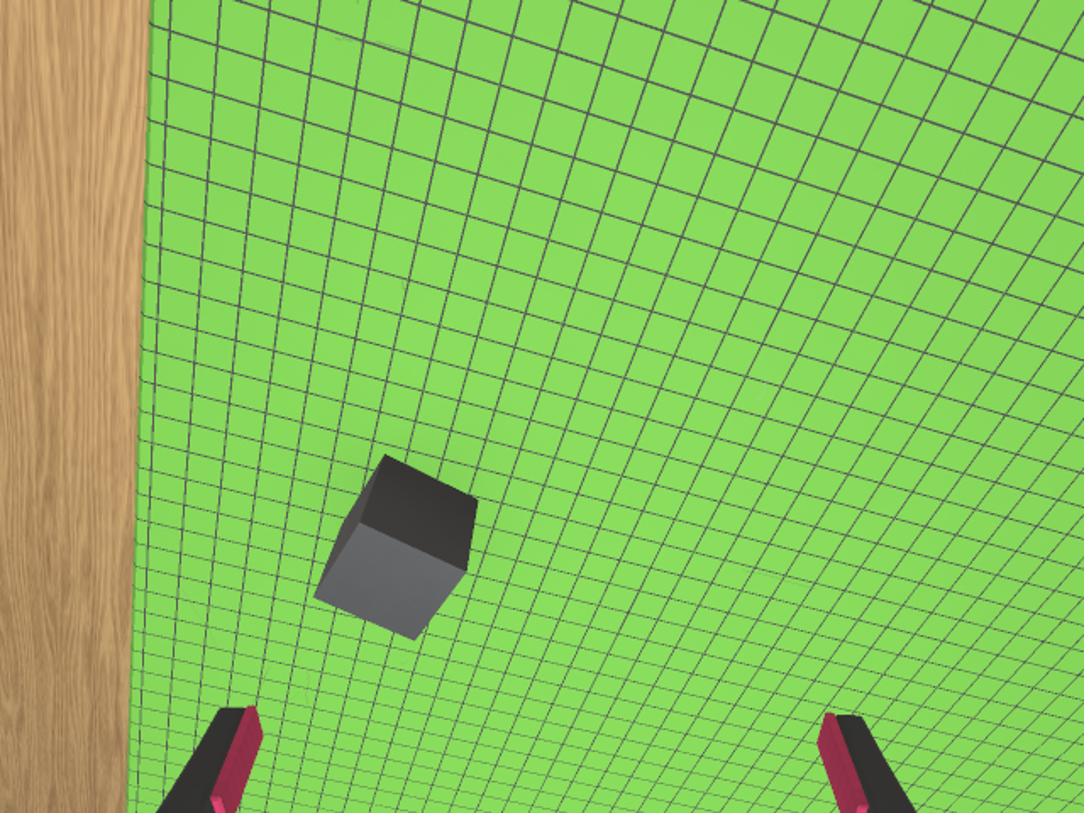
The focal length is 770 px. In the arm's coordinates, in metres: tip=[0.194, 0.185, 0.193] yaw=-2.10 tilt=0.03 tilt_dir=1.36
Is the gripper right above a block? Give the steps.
Block: at (400, 549)
Where the gripper would land: (553, 379)
Gap right in the picture ≈ -0.044 m
Gap up in the picture ≈ -0.038 m
Picture right, in the arm's axes = (cos(yaw), sin(yaw)) = (cos(-2.10), sin(-2.10)) = (-0.505, -0.863)
Picture up, in the arm's axes = (-sin(yaw), cos(yaw)) = (0.863, -0.505)
Move = gap right × picture right + gap up × picture up = -0.044 × (-0.505, -0.863) + (-0.038) × (0.863, -0.505) = (-0.011, 0.057) m
New position = tip + move = (0.194, 0.185) + (-0.011, 0.057) = (0.183, 0.242) m
Distance to move = √((-0.011)² + 0.057²) = 0.058 m
Lined up (within 0.02 m)? 0.058 ≥ 0.02, so no
